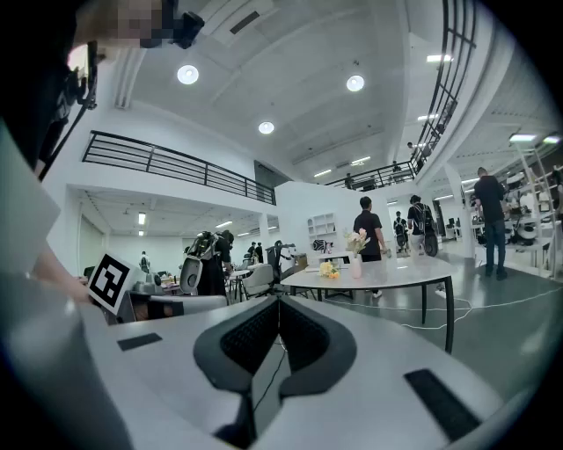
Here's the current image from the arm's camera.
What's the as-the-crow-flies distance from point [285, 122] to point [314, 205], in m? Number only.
3.470
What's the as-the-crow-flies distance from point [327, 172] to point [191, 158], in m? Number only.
7.600
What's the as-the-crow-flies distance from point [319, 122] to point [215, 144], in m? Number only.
4.220
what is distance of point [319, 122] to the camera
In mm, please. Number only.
4561
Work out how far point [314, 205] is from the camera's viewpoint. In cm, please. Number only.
432.1
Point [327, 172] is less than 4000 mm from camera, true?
no
